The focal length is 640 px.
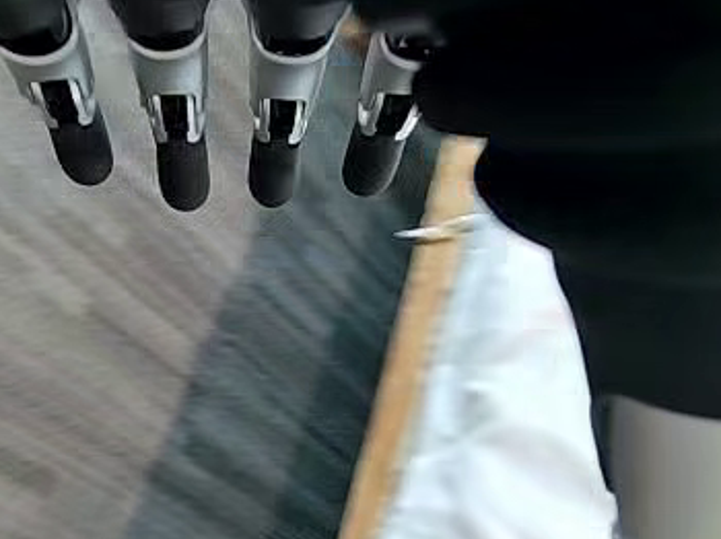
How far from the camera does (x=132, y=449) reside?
66.6 cm

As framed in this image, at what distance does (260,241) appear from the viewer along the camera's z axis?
0.854 m

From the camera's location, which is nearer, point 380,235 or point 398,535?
point 398,535

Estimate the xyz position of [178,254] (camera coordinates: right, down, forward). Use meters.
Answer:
(-0.219, -0.019, 0.754)

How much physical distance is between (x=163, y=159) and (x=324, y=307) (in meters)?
0.751

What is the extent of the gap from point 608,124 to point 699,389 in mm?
53

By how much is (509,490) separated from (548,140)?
42.3 cm

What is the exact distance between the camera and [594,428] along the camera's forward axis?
12.5 cm

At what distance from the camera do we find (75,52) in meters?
0.130

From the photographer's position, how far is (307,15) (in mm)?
132

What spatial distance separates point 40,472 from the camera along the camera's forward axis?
588 millimetres

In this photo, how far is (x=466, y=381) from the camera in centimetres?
57.4

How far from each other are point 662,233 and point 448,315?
0.599 m

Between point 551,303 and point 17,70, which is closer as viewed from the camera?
point 17,70

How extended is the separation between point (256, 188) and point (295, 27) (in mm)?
62

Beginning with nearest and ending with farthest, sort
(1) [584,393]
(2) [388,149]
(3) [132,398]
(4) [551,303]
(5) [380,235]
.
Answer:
1. (2) [388,149]
2. (1) [584,393]
3. (4) [551,303]
4. (3) [132,398]
5. (5) [380,235]

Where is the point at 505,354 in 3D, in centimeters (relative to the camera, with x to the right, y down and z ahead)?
(11.9, 7.2, 54.9)

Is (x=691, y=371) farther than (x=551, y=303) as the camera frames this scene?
No

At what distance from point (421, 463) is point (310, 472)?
1.145ft

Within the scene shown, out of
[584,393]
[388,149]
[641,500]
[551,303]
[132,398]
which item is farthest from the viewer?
[132,398]

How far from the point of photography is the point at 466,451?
20.12 inches

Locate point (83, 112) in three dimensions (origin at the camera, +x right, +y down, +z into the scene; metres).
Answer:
(-0.065, -0.037, 0.149)

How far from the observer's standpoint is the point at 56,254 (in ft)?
2.103
